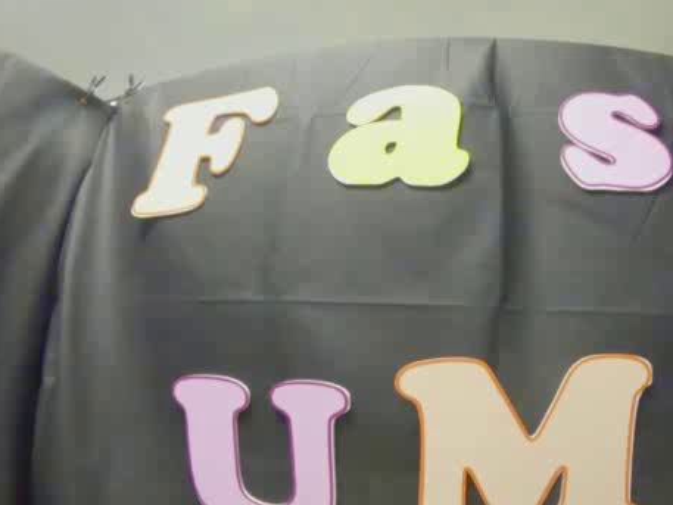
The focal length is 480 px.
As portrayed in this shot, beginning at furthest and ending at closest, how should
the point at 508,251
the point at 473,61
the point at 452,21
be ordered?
the point at 452,21 > the point at 473,61 > the point at 508,251

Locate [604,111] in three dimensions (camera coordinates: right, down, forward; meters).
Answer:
(0.422, -0.304, 0.700)

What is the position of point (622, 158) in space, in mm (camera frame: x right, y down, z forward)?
(433, -201, 666)

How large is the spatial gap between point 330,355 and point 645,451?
0.484 meters

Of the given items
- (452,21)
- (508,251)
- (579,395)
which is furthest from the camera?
(452,21)

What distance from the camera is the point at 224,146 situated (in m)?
0.864

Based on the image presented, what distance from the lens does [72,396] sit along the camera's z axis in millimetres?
780

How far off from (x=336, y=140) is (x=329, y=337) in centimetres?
37.7

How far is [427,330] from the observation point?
2.133ft

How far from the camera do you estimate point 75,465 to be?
0.739m

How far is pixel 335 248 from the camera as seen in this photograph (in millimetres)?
730

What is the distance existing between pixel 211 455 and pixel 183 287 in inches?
12.37

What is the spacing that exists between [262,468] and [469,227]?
513mm

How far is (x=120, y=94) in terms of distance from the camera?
3.433 feet

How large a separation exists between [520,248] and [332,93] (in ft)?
1.527

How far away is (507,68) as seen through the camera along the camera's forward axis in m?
0.775

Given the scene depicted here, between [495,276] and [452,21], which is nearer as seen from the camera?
[495,276]

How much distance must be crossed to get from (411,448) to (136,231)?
0.649 metres

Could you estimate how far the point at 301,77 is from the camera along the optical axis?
2.894 ft

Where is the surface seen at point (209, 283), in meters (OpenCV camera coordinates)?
(-0.206, 0.049, 0.772)

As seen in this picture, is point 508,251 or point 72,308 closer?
point 508,251

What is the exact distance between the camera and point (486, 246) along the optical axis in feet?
2.190

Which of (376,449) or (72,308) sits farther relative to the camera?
(72,308)
